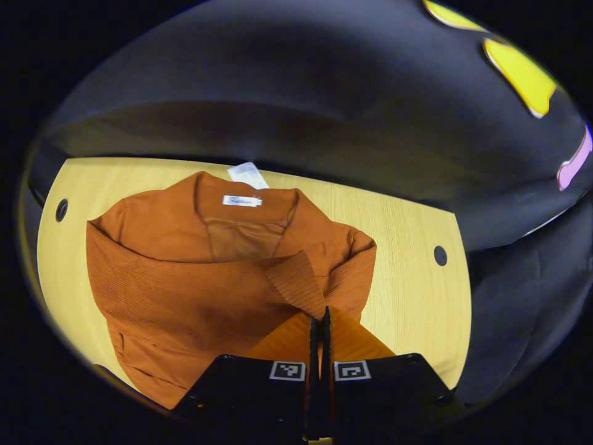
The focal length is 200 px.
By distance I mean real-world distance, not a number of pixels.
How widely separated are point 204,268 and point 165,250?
0.204 feet

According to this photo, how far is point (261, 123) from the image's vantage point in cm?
19.9

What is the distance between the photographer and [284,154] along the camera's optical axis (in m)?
0.262

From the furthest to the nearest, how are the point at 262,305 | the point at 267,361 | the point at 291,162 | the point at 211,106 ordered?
1. the point at 291,162
2. the point at 262,305
3. the point at 211,106
4. the point at 267,361

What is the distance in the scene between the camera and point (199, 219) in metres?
0.249

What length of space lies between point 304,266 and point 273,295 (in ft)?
0.291

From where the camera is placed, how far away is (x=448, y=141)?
0.173 metres

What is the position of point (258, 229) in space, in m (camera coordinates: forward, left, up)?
(0.263, 0.052, -0.011)

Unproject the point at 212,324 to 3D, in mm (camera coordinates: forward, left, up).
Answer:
(191, 104, -134)

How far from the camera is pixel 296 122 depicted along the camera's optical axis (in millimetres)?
194

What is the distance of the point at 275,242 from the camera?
26.1 cm

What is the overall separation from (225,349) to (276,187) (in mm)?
269

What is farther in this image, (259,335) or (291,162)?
(291,162)

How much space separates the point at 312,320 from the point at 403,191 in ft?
1.050

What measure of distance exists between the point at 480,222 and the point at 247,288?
1.974 feet

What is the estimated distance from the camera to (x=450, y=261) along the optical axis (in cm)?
34.4

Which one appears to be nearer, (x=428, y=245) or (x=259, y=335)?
(x=259, y=335)

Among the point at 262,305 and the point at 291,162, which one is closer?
the point at 262,305

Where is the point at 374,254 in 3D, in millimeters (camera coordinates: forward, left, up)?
(261, -109, -53)

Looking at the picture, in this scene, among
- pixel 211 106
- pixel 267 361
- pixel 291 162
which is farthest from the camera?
pixel 291 162

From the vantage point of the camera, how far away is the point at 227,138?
22.7 centimetres

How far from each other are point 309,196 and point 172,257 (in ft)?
0.747

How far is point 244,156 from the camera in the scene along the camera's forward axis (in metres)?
0.271
